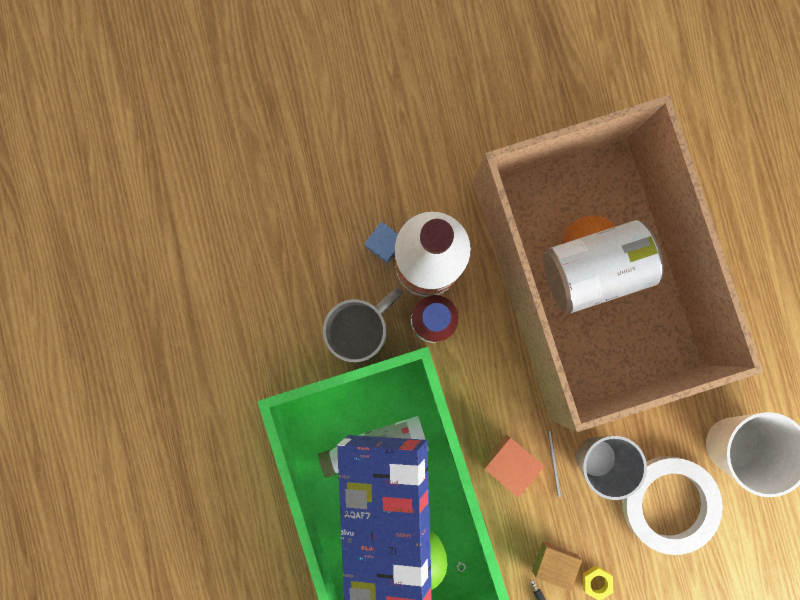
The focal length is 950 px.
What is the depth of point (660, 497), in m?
1.130
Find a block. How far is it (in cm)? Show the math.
Pixel: (382, 242)
Edge pixels: (375, 254), (393, 230)
Size in pixels = √((393 − 375)² + (254 − 230)²) = 30 px
Real size ≈ 3.5 cm
Depth = focal length × real size ÷ size in pixels = 950 × 3.5 ÷ 30 = 110.8 cm
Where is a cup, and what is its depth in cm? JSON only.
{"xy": [758, 452], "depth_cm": 112.4}
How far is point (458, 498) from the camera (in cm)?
112.7
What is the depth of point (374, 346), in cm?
113.6
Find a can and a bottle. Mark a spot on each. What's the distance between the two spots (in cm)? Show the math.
Can: at (603, 266), depth ≈ 99.6 cm
Bottle: at (431, 253), depth ≈ 86.7 cm
Offset in the image plane ≈ 18.4 cm
Depth offset = 99.6 − 86.7 = 12.9 cm
Straight-line distance = √(offset in the image plane² + depth offset²) = √(18.4² + 12.9²) = 22.5 cm
